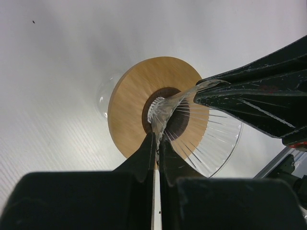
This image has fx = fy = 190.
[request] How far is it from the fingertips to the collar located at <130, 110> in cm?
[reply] 4.1
